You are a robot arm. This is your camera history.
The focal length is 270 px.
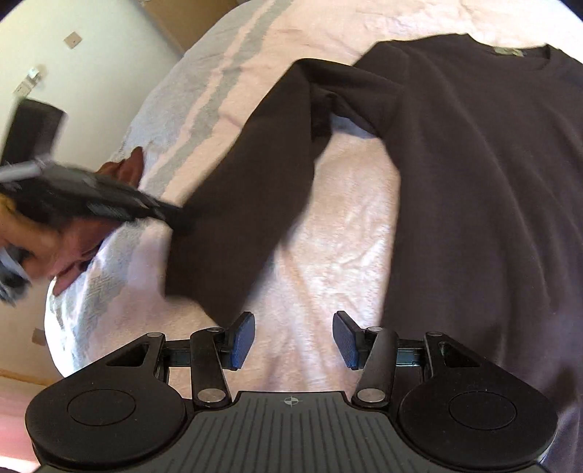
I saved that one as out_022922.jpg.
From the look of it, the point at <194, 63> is 57.1 centimetres from the camera.
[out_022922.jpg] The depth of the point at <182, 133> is 46.6 centimetres.
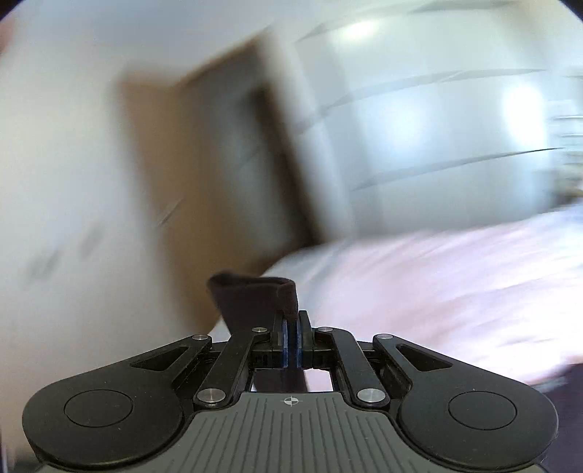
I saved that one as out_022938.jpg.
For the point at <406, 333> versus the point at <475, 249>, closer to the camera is the point at <406, 333>.
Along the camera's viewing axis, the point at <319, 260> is 80.4 centimetres out.
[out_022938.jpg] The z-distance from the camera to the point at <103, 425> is 3.8 centimetres.
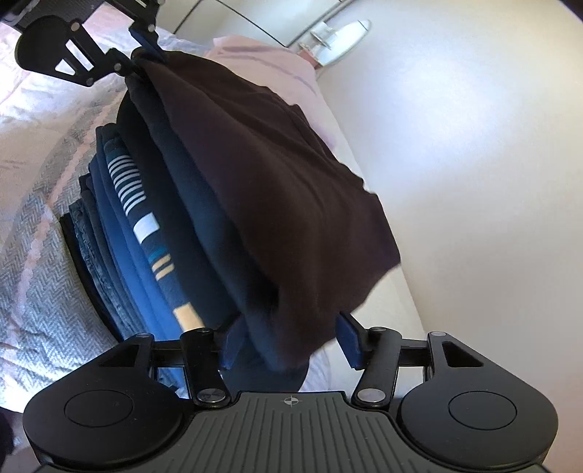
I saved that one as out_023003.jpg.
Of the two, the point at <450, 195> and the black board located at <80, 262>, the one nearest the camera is the black board located at <80, 262>.
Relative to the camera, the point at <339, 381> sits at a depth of 51.2 centimetres.
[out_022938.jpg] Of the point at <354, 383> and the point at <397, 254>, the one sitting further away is the point at <397, 254>.
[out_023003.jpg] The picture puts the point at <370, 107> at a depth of 88.1 centimetres.
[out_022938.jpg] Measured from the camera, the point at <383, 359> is 8.0 centimetres away.
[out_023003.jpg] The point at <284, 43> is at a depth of 157.2 centimetres.
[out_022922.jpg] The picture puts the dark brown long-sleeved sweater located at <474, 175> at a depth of 22.9 centimetres.
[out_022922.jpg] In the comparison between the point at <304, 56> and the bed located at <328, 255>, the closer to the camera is the bed located at <328, 255>.
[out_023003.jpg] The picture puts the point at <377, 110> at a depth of 85.5 centimetres.
